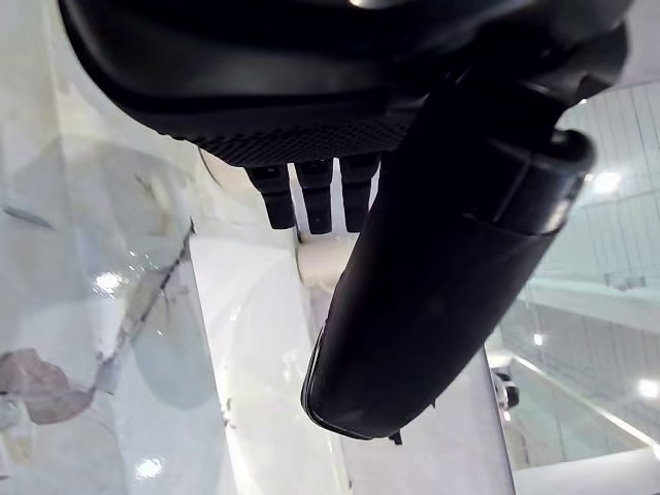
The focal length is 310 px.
From the camera's viewpoint, the farther of the spot at pixel [206, 392] and the spot at pixel [126, 204] is the spot at pixel [206, 392].
In camera coordinates, the spot at pixel [172, 286] has a depth of 0.188 metres.
Along the camera's viewing axis, the spot at pixel [528, 157] is 0.043 metres out.
The photo places the spot at pixel [366, 463] at a depth of 0.620 metres.
The spot at pixel [90, 224] is at a depth of 0.139 metres.
From the spot at pixel [528, 157] to the spot at pixel [90, 224] it is 0.168 metres.
From the spot at pixel [260, 160] to the spot at pixel [172, 286] it is 0.145 metres.
Looking through the camera, the spot at pixel [260, 160] is about 0.076 metres away.
